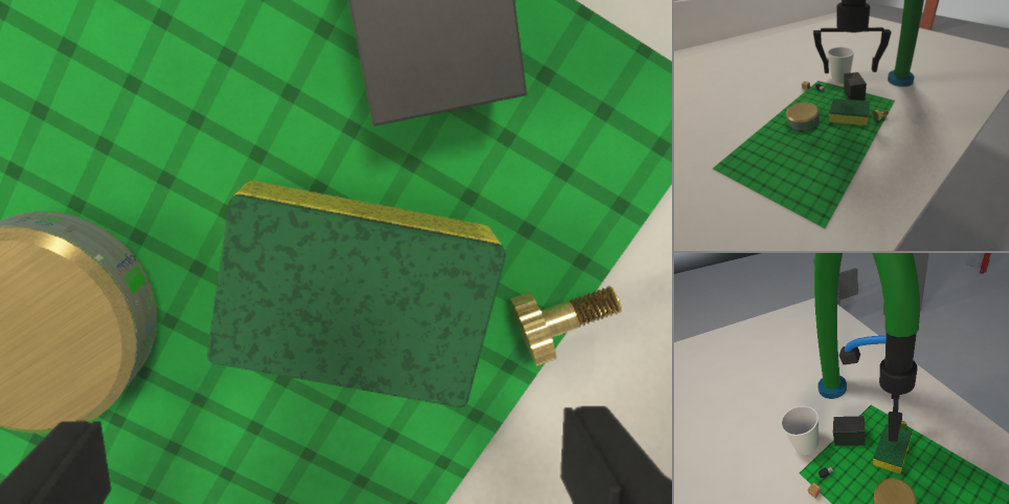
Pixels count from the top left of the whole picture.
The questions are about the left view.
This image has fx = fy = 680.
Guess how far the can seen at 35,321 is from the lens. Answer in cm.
25.8 cm
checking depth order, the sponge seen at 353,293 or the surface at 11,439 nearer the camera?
The sponge seen at 353,293
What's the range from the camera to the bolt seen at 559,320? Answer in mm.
263 mm
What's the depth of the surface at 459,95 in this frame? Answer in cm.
20.4 cm
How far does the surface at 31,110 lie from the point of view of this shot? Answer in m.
0.272 m
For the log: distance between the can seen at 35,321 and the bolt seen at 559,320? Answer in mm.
200 mm
